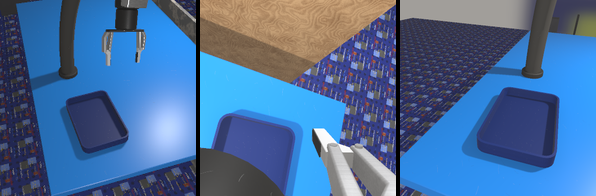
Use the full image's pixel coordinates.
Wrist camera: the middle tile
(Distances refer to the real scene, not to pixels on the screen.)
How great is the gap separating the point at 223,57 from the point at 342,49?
2.834 feet

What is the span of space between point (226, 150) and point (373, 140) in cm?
126.6

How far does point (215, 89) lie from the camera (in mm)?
469

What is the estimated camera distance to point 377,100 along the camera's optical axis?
1578mm

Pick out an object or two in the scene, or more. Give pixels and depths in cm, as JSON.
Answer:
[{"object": "tray", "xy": [257, 145], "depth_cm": 48.0}]

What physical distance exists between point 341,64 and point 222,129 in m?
1.213

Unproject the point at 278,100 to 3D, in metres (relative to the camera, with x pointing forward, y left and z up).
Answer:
(0.522, 0.051, -0.008)

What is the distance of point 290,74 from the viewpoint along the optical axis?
116.1 cm

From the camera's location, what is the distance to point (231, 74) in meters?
0.490

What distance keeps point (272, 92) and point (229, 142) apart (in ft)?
0.523

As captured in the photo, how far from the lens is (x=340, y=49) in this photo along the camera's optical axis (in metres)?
1.541

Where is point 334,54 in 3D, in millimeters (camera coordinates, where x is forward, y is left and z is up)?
(1513, -259, 316)

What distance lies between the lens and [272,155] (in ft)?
1.602

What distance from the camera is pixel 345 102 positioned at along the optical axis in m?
1.472

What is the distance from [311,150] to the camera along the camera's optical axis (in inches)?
20.94
